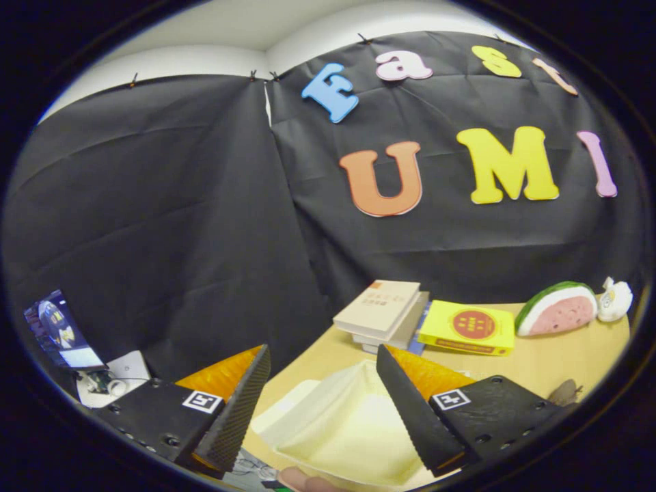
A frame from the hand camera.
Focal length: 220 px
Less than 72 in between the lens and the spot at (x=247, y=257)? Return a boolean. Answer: true
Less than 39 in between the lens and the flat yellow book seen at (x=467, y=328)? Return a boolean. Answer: true
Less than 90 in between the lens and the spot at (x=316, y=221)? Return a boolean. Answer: true
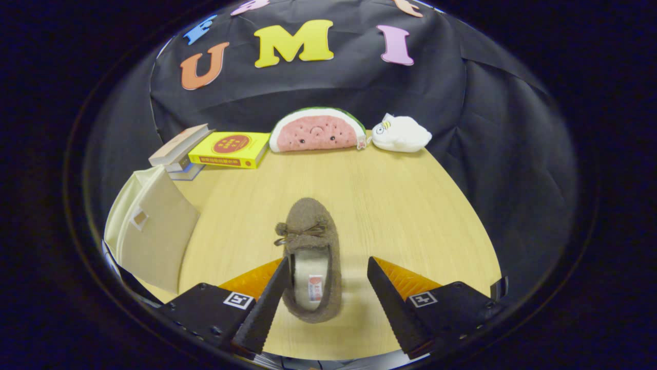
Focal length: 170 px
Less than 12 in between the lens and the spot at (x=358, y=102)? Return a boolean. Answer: false
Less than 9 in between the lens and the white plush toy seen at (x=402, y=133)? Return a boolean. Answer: false
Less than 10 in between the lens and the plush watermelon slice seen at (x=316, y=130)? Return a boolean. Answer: false
